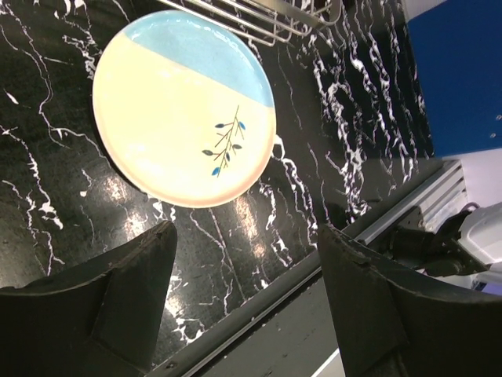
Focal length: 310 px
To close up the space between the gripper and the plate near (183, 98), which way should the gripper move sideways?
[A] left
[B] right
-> A
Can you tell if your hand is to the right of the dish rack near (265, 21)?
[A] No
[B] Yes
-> A
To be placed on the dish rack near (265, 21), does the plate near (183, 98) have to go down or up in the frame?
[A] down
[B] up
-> B
